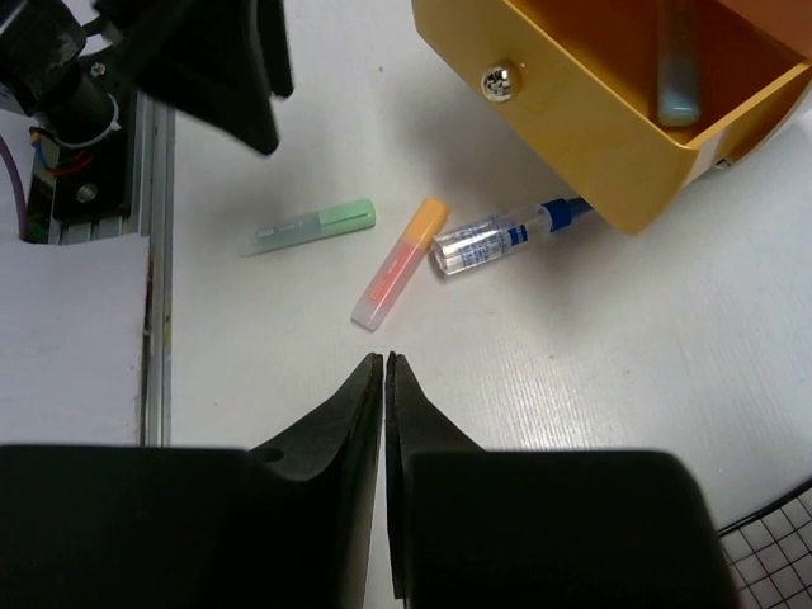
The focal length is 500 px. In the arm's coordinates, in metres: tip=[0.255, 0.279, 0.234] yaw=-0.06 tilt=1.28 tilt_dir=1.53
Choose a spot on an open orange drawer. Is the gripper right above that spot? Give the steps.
Open orange drawer: pixel (596, 114)
Going straight down, the gripper lands at: (424, 453)
Gap right in the picture ≈ 0.098 m
Gap up in the picture ≈ 0.144 m
Picture right, in the arm's axes = (cos(yaw), sin(yaw)) = (cos(-0.06), sin(-0.06)) = (0.998, -0.060)
Picture up, in the arm's axes = (-sin(yaw), cos(yaw)) = (0.060, 0.998)
Move = gap right × picture right + gap up × picture up = 0.098 × (0.998, -0.060) + 0.144 × (0.060, 0.998) = (0.106, 0.138) m
New position = tip + move = (0.255, 0.279) + (0.106, 0.138) = (0.361, 0.417) m
Distance to move = √(0.106² + 0.138²) = 0.174 m
Lined up (within 0.02 m)? 0.174 ≥ 0.02, so no
